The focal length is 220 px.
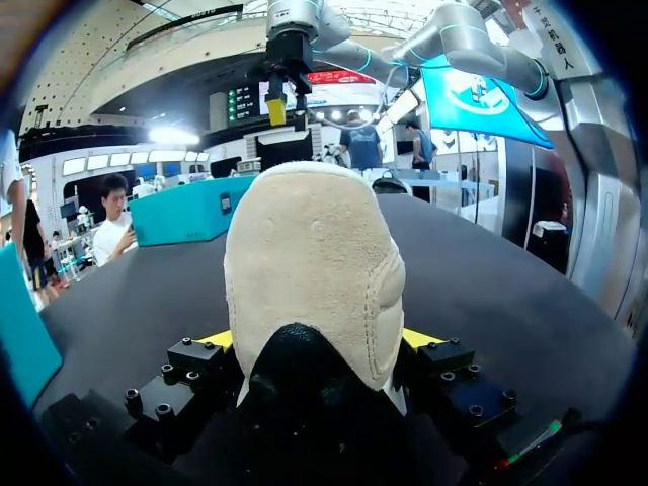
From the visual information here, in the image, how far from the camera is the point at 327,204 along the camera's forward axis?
0.07m

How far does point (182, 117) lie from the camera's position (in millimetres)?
4555

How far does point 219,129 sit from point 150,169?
2.50 meters

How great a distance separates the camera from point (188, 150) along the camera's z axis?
522.4 cm

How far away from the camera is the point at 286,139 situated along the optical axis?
567.7 centimetres

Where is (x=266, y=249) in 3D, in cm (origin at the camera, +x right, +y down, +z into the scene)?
(-1.8, 0.0, 6.8)

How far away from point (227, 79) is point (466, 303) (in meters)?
6.94

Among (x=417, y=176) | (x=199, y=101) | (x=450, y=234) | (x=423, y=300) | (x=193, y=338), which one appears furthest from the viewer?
(x=199, y=101)

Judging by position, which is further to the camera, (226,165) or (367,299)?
(226,165)

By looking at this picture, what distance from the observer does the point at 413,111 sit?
4.46 meters

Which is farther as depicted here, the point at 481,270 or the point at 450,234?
the point at 450,234

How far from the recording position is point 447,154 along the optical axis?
3562 mm

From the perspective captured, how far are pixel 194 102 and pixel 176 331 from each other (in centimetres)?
715.0

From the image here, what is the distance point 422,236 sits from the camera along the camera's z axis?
0.37m

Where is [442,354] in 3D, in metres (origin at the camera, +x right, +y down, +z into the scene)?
(0.047, 0.041, 0.066)

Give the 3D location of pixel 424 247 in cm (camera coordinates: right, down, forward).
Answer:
(16.7, -0.1, 31.9)

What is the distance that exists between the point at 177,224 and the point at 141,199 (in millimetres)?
159

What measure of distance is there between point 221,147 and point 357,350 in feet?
24.02

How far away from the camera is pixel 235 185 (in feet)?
1.88

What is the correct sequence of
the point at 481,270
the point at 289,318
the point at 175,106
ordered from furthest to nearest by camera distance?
the point at 175,106 → the point at 481,270 → the point at 289,318

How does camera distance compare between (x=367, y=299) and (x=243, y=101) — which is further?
(x=243, y=101)

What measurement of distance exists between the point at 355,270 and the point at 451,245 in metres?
0.33

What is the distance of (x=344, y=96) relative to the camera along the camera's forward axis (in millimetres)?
5021
